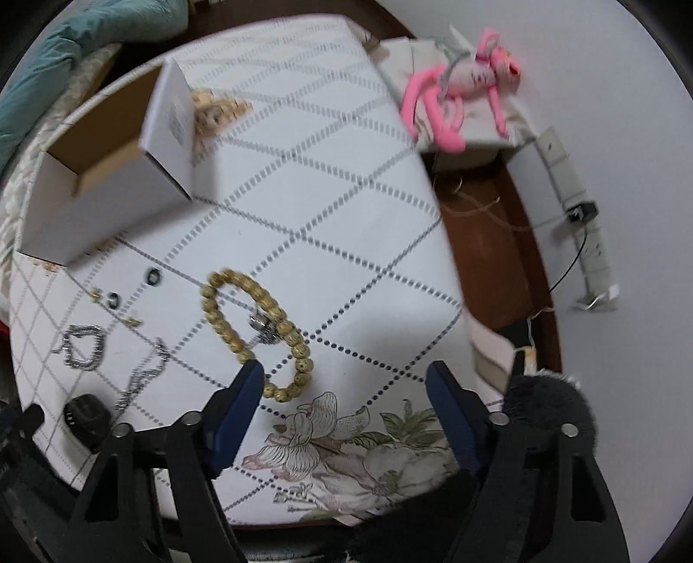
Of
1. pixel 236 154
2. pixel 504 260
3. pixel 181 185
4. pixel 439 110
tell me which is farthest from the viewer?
pixel 504 260

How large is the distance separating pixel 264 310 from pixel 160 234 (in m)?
0.107

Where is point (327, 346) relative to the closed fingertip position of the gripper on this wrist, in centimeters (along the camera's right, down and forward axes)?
(-1.2, -0.4, 3.7)

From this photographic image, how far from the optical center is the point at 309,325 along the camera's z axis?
0.167m

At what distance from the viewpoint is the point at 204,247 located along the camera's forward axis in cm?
16.9

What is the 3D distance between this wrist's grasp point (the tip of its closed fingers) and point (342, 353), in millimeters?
37

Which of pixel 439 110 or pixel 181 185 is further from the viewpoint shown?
pixel 439 110

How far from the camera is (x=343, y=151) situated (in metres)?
0.185

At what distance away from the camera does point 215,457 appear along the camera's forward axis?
0.061 metres

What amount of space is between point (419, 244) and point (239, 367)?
0.147m

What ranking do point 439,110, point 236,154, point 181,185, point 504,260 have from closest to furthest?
point 181,185, point 236,154, point 439,110, point 504,260

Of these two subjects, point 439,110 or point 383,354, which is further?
point 439,110

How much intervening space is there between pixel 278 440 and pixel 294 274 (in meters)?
0.112

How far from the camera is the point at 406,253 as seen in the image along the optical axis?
177 mm

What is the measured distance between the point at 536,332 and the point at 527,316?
58 mm

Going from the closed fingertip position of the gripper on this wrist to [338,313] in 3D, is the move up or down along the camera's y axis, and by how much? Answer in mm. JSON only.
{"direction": "up", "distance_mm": 24}

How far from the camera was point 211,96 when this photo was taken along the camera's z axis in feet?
0.614

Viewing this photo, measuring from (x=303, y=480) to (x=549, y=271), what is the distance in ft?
2.396

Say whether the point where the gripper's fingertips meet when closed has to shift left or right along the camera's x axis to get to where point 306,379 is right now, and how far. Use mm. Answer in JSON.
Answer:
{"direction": "left", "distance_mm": 25}

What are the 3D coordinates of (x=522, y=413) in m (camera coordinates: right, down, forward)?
(0.139, 0.093, 0.159)

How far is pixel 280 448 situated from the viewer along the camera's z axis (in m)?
0.156

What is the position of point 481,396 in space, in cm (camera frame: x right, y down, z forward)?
(11.2, 8.3, 18.6)

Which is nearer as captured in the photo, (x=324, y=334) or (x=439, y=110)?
(x=324, y=334)

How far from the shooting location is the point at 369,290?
17.2cm

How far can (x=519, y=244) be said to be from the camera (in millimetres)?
647

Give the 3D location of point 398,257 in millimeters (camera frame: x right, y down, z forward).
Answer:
(36, -25, 176)

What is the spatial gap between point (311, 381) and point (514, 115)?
0.742m
